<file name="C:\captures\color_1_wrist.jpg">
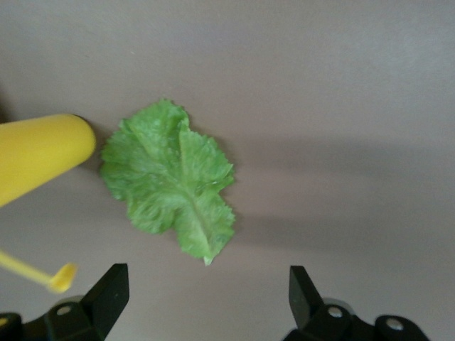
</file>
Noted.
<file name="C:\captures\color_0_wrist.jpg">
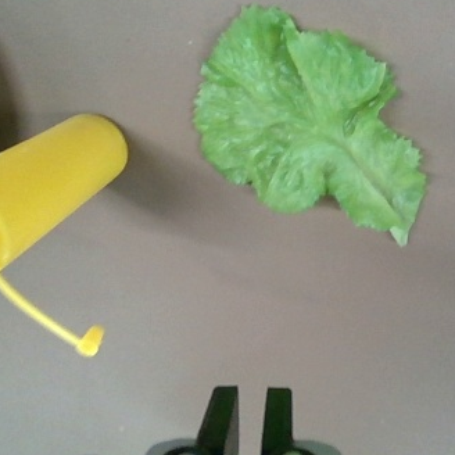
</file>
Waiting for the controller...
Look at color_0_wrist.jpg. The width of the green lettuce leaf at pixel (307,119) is 0.141 m.
